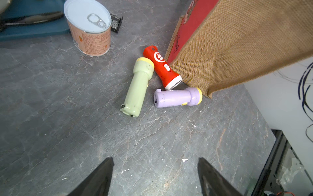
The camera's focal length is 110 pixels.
(1) Operator question: how far should I jog the arm left/right and up/down to center on the red flashlight at (162, 67)?
Solution: Correction is 0.7 inches to the right and 1.3 inches up.
(2) Operator question: how far should I jog the arm left/right and up/down to center on the green flashlight at (137, 88)?
Solution: Correction is 1.4 inches to the left and 0.2 inches up.
(3) Along the gripper's pointing direction, would the green flashlight at (137, 88) lie beyond a 3.7 inches advance? Return a boolean.
Solution: true
(4) Horizontal alignment with the lilac flashlight at (176, 97) requires moving which way, left or right?
Solution: Right, I think.
(5) Give the depth of the lilac flashlight at (176, 97) relative to the camera.
Solution: About 10.1 inches from the camera.
